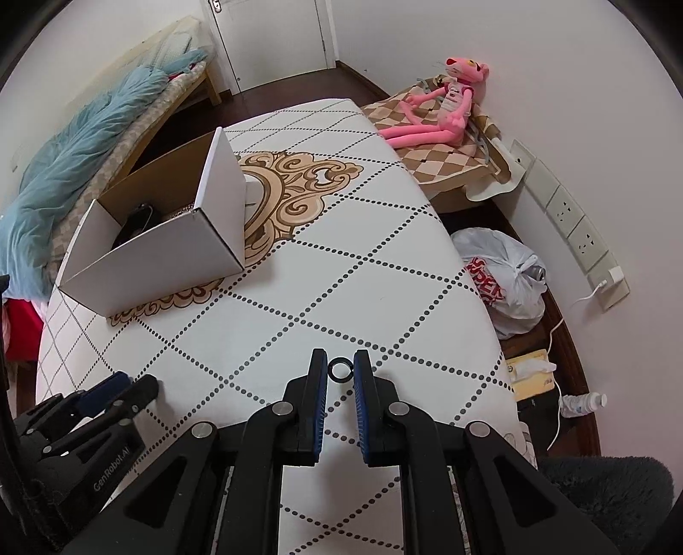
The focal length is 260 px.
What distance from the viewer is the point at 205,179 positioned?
0.145 metres

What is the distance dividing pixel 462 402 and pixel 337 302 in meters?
0.101

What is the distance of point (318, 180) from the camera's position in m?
0.233

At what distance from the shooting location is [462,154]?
560mm

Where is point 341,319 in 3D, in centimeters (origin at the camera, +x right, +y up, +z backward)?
(0.1, -1.9, -16.6)

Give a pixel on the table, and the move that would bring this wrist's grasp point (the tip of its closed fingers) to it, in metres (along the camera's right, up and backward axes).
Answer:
(384, 255), offset (0.031, 0.061, -0.056)

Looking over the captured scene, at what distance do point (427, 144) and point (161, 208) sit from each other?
640 millimetres

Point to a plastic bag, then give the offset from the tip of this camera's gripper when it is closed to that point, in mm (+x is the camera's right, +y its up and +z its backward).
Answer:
(504, 281), offset (317, 53, -309)

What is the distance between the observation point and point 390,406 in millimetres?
75

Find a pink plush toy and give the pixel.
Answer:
(453, 122)

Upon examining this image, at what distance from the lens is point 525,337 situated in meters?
0.531

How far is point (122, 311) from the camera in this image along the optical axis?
7.54 inches

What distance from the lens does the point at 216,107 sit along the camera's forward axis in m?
1.607

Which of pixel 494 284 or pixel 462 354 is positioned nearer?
pixel 462 354

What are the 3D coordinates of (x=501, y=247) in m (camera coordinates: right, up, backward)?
(0.366, 0.097, -0.507)

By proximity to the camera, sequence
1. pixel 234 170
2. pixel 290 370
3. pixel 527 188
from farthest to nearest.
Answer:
pixel 527 188
pixel 234 170
pixel 290 370

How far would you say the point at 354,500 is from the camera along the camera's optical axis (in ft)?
0.369

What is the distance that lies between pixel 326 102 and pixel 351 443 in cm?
42.7

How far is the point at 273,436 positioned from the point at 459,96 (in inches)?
30.05

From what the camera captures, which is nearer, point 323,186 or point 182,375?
point 182,375
